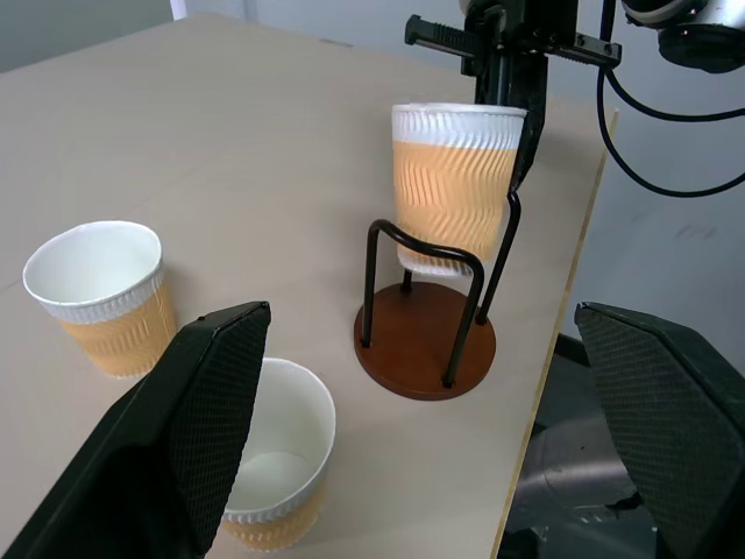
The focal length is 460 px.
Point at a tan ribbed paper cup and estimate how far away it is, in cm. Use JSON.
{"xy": [94, 276], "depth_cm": 29.8}
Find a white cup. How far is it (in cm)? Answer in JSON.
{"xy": [270, 476], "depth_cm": 26.3}
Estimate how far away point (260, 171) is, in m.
0.503
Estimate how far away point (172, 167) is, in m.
0.504
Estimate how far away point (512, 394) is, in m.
0.318
